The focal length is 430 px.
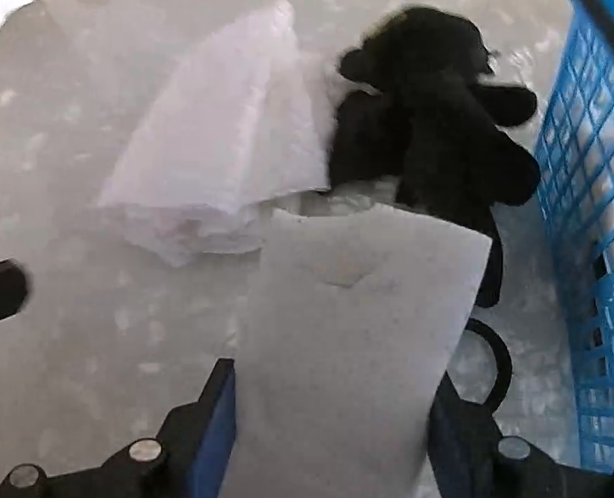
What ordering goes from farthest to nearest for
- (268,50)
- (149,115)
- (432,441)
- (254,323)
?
1. (149,115)
2. (268,50)
3. (254,323)
4. (432,441)

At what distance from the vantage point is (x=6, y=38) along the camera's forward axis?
0.355 metres

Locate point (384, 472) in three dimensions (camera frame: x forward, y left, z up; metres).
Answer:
(0.098, -0.019, -0.057)

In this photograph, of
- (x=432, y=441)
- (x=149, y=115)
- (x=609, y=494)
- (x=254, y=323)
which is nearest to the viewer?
(x=609, y=494)

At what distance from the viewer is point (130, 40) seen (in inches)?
11.89

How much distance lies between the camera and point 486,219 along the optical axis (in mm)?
189

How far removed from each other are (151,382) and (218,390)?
11.4cm

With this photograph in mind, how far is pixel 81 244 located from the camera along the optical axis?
233mm

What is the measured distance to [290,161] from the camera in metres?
0.199

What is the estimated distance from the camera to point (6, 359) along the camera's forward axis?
0.696ft

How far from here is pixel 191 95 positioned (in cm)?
21.5

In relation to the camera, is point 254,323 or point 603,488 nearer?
point 603,488

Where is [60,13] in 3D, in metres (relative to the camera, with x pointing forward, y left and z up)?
(0.348, 0.264, 0.250)

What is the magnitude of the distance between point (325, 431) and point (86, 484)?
6.2cm

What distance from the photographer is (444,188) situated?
0.612 ft

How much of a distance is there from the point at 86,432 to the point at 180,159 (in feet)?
0.495

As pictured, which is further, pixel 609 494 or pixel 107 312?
pixel 107 312

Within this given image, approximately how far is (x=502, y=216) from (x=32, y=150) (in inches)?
12.74

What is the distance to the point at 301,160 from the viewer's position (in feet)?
0.661

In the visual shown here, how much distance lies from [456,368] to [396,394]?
0.093 metres

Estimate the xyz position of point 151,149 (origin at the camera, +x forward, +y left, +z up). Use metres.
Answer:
(0.211, 0.082, 0.053)

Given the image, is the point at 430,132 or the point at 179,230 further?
the point at 179,230

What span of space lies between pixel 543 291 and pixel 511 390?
5.1 cm
